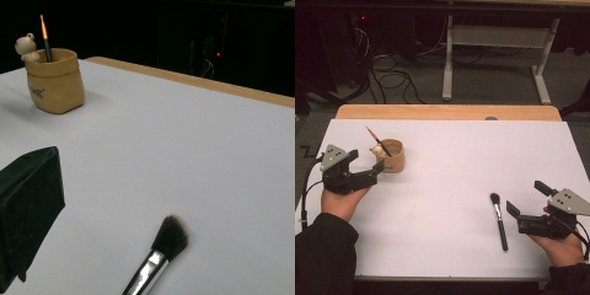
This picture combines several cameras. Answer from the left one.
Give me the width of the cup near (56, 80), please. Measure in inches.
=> 3.0
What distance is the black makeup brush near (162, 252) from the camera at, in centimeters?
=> 18.7
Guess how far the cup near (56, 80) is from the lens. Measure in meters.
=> 0.367
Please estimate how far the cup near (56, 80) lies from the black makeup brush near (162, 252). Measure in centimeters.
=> 28.5
